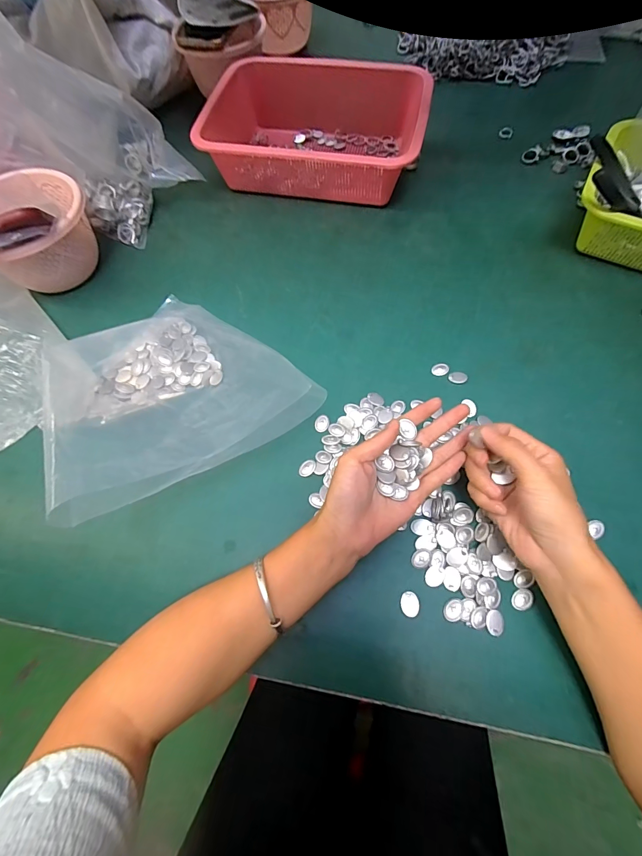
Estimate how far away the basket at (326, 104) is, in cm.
53.7
